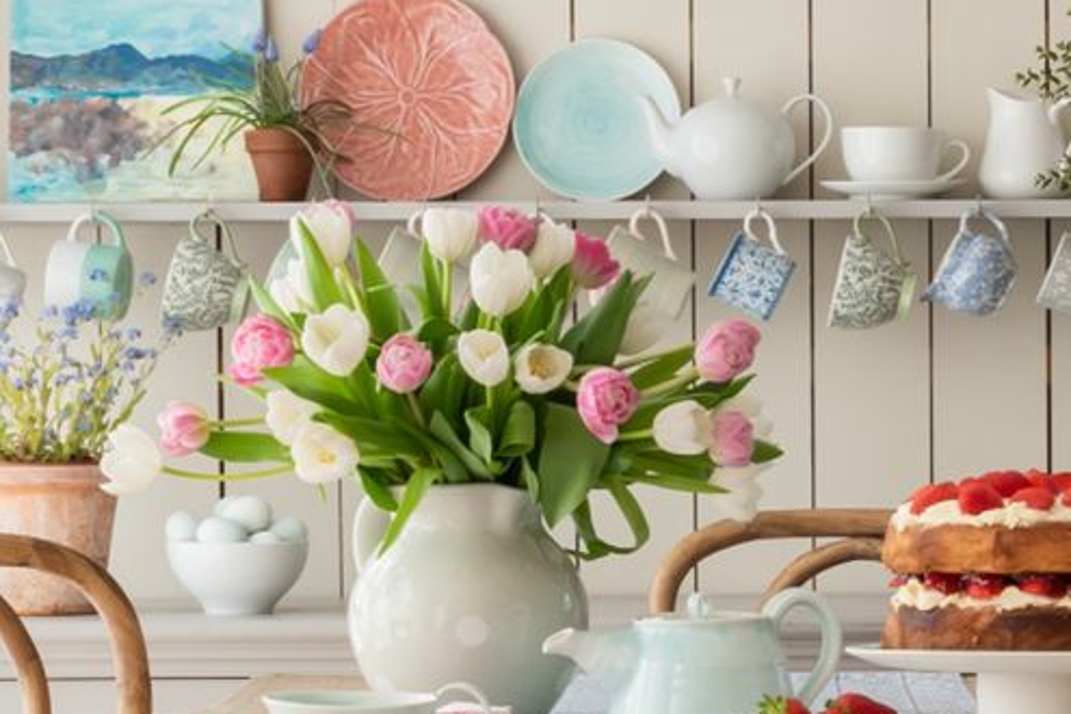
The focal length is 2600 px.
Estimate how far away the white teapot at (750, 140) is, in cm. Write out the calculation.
Endpoints: (648, 129), (835, 129)
Real span ≈ 22.9 cm
Span in the image = 835 - 648 = 187 px
Distance from the camera = focal length * real span / span in the image = 2600 * 22.9 / 187 = 318.4 cm
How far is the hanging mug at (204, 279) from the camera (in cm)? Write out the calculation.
Endpoints: (206, 209), (206, 331)
Real span ≈ 14.7 cm
Span in the image = 331 - 209 = 122 px
Distance from the camera = focal length * real span / span in the image = 2600 * 14.7 / 122 = 313.3 cm
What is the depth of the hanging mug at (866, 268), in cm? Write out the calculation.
Endpoints: (871, 208), (847, 330)
Real span ≈ 15.1 cm
Span in the image = sqrt((871 - 847)^2 + (330 - 208)^2) = 124 px
Distance from the camera = focal length * real span / span in the image = 2600 * 15.1 / 124 = 316.6 cm
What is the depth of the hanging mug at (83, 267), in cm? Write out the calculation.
Endpoints: (88, 211), (88, 321)
Real span ≈ 13.4 cm
Span in the image = 321 - 211 = 110 px
Distance from the camera = focal length * real span / span in the image = 2600 * 13.4 / 110 = 316.7 cm
